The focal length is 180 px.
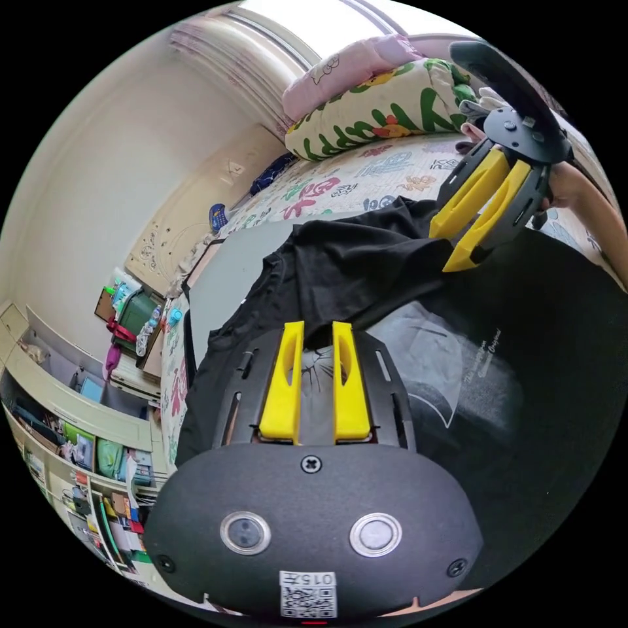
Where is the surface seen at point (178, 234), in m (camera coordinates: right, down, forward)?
(-1.599, -0.985, 1.655)

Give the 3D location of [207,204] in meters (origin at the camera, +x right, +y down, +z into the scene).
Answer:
(-1.288, -1.354, 1.697)

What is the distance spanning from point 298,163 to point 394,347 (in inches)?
80.78

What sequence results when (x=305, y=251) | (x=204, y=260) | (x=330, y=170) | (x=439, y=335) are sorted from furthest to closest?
1. (x=204, y=260)
2. (x=330, y=170)
3. (x=305, y=251)
4. (x=439, y=335)

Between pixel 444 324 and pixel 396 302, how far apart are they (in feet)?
0.214

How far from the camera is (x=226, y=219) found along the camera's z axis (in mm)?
1754

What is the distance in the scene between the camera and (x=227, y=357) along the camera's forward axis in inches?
15.13

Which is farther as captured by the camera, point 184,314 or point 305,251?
point 184,314

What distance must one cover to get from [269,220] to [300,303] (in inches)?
25.27

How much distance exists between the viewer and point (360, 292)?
0.871ft

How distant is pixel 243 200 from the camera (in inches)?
71.63

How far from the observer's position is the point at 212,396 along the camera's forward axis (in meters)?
0.353

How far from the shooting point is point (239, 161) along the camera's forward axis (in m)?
1.669

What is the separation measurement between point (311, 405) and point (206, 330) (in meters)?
0.528

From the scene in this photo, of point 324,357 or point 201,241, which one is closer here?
point 324,357

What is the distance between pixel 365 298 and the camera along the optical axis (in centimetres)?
25.4

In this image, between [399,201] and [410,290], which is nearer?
[410,290]

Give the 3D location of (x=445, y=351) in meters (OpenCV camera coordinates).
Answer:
(0.133, 0.034, 0.161)

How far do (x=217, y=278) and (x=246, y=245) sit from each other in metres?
0.216

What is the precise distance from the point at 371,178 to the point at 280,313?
0.484 m

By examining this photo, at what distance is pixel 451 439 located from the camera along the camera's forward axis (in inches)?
4.64

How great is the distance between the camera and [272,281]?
0.412 meters

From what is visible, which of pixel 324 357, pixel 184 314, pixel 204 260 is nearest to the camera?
pixel 324 357
